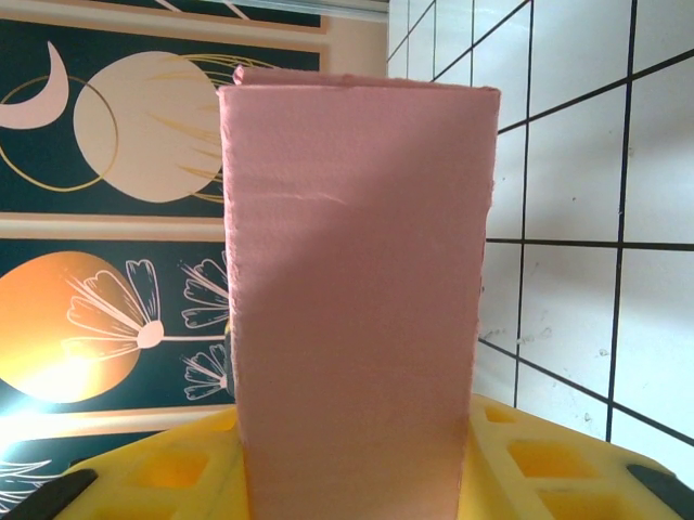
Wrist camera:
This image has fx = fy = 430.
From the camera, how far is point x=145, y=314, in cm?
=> 76.1 centimetres
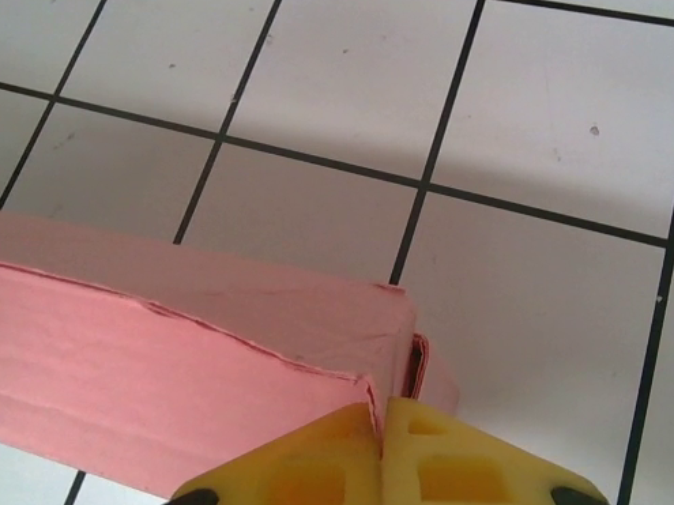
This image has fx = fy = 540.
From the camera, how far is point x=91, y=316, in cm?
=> 11.4 centimetres
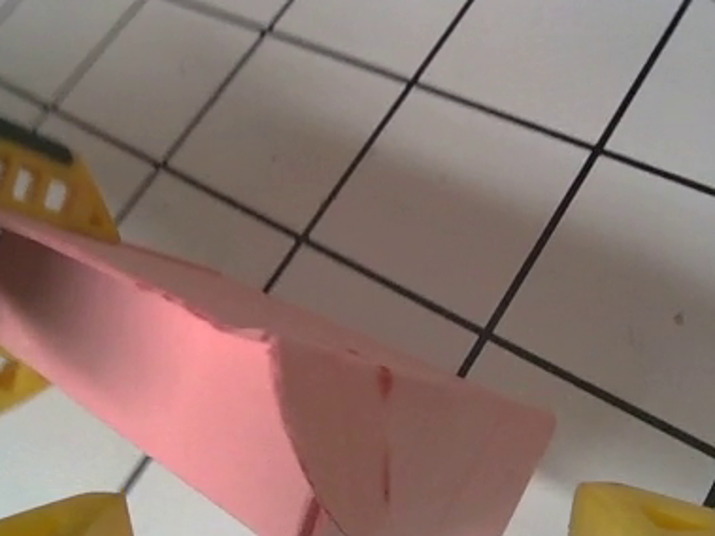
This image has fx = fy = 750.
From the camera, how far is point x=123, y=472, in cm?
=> 32.6 centimetres
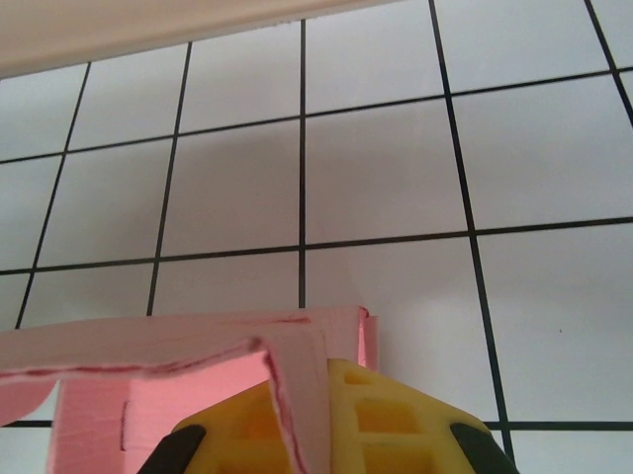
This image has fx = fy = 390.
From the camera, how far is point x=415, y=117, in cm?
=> 25.9 centimetres
